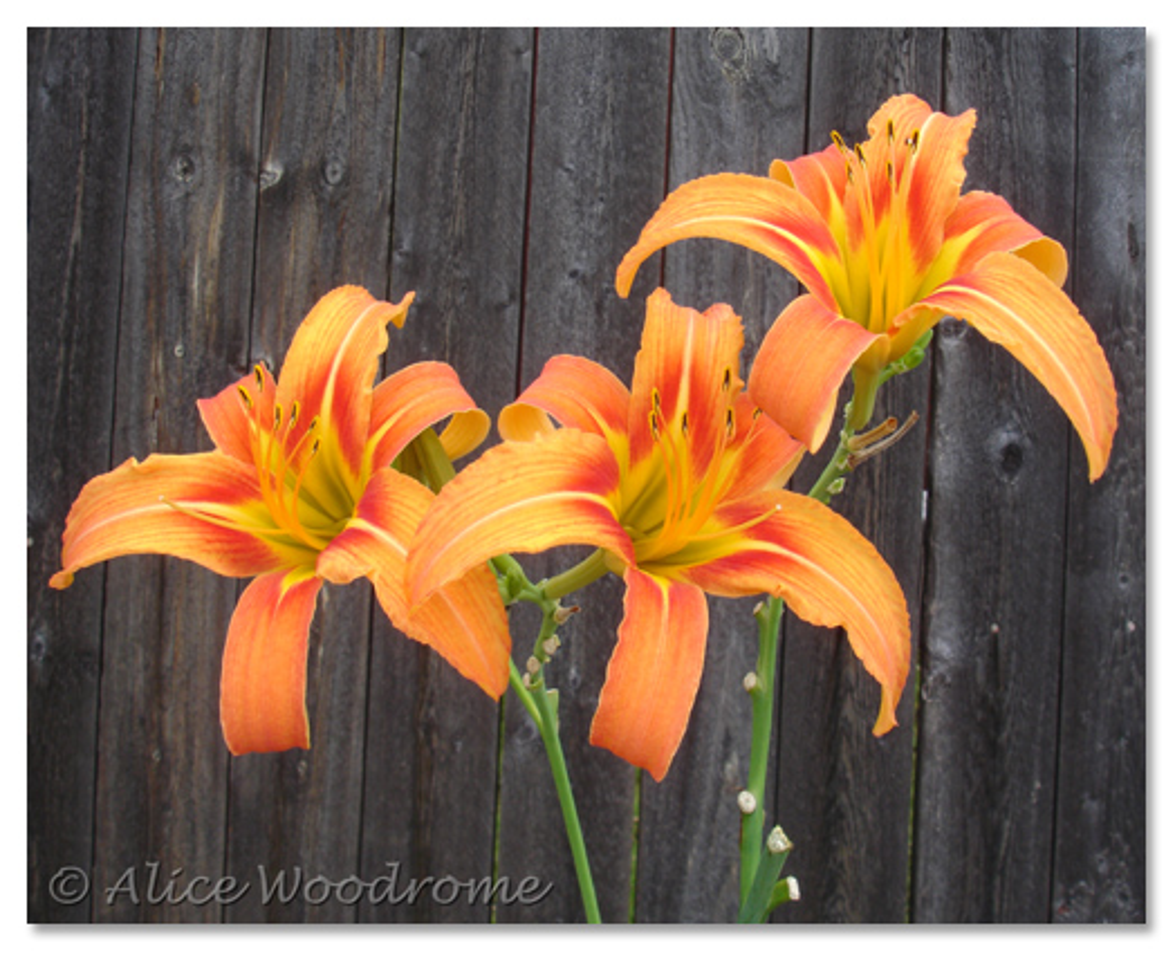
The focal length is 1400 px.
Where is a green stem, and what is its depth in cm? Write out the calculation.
Pixel: (770, 671)
Edge pixels: (743, 904), (855, 375)
Apparent span = √((855 - 743)² + (904 - 375)²) = 541 px
Real span ≈ 16.5 cm
Distance = focal length · real span / apparent span = 1400 · 16.5 / 541 = 42.7 cm
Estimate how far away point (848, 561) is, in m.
0.374
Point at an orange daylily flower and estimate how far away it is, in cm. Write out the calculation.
Pixel: (664, 521)
Edge pixels: (503, 418), (907, 669)
Apparent span = √((907 - 503)² + (669 - 418)²) = 476 px
Real span ≈ 12.8 cm
Distance = focal length · real span / apparent span = 1400 · 12.8 / 476 = 37.6 cm
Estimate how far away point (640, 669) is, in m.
0.357
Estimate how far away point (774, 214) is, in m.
0.394
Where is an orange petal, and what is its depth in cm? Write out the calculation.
Pixel: (173, 530)
Edge pixels: (70, 516), (308, 550)
Apparent span = √((308 - 70)² + (550 - 516)²) = 240 px
Real span ≈ 6.8 cm
Distance = focal length · real span / apparent span = 1400 · 6.8 / 240 = 39.7 cm
